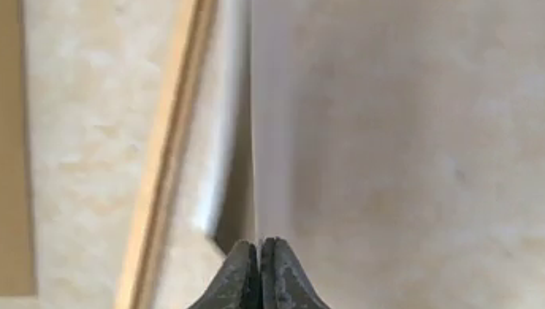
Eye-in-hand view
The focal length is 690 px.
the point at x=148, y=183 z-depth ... 50.6 cm
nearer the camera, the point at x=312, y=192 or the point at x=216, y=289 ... the point at x=216, y=289
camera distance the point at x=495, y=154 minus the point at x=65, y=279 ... -12.3 cm
